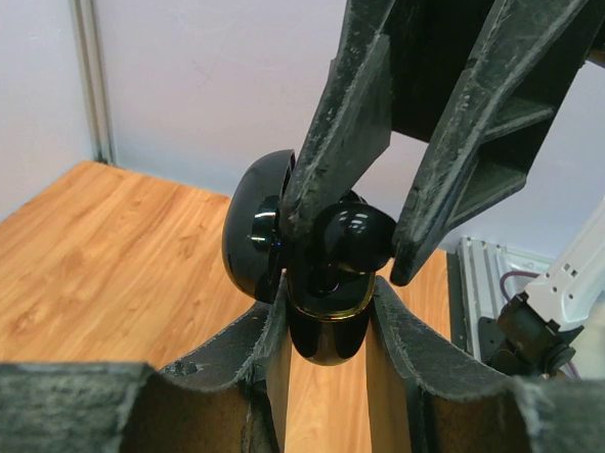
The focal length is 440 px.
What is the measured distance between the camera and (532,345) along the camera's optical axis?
507 mm

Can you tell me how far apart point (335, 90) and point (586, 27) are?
7.3 cm

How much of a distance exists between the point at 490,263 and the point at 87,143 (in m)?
0.796

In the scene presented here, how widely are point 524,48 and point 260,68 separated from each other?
0.705m

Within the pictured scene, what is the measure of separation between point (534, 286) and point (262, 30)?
0.553 meters

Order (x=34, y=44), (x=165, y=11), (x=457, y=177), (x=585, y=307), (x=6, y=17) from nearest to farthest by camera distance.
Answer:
(x=457, y=177)
(x=585, y=307)
(x=6, y=17)
(x=34, y=44)
(x=165, y=11)

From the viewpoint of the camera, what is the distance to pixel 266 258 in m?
0.102

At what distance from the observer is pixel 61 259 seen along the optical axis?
0.662 metres

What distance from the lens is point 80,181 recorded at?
81.1cm

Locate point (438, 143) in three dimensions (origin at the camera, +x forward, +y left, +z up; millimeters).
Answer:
(87, -28, 17)

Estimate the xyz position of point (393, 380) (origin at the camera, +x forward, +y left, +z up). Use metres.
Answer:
(0.078, -0.017, -0.028)

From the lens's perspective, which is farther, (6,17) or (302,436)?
(6,17)

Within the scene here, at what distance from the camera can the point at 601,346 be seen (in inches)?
26.44

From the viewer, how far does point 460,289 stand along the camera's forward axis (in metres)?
0.746

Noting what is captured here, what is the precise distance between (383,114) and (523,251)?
82.5cm

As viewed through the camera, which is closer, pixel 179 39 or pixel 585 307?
pixel 585 307

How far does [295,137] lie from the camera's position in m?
0.805

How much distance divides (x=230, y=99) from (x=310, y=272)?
0.736 meters

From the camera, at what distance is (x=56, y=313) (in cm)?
59.0

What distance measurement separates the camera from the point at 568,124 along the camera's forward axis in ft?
2.236

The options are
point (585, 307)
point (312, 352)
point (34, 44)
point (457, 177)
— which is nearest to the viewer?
point (457, 177)

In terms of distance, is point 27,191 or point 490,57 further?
point 27,191

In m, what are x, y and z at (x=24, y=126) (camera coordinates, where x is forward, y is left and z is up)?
(0.706, 0.425, 0.154)
